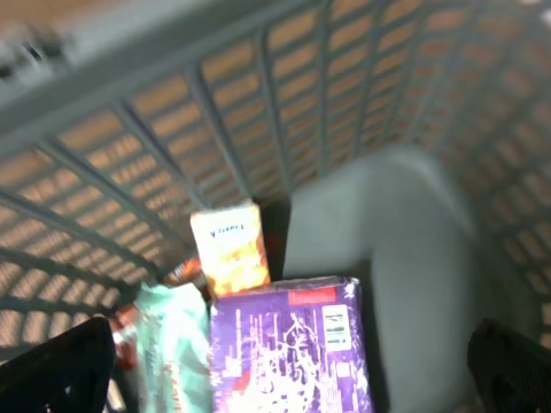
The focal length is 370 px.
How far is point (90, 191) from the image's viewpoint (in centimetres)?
21.2

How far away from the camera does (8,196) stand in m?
0.19

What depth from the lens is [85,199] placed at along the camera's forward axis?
8.50 inches

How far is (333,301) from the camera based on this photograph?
288mm

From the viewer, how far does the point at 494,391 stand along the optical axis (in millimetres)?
82

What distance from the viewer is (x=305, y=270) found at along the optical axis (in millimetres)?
352

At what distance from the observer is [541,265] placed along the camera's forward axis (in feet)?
0.98

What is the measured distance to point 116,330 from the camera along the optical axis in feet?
1.09

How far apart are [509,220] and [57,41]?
34.0 centimetres

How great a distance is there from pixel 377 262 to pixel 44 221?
0.877 ft

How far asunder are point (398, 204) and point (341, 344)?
0.505 ft

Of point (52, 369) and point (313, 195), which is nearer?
point (52, 369)

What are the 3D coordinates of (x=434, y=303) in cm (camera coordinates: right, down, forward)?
(14.5, 8.8, 33.3)

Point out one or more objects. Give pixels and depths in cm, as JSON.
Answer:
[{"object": "green pouch", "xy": [175, 343], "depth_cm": 30.1}, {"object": "crowded basket", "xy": [263, 126], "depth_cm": 24.3}, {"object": "orange carton", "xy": [232, 248], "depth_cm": 31.8}, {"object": "purple packet", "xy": [286, 343], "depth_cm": 28.3}]

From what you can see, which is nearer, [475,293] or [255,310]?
[255,310]

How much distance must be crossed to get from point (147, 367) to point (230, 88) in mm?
247

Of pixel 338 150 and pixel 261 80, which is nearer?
pixel 261 80

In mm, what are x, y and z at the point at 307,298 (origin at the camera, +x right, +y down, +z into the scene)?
(25, 73, 292)
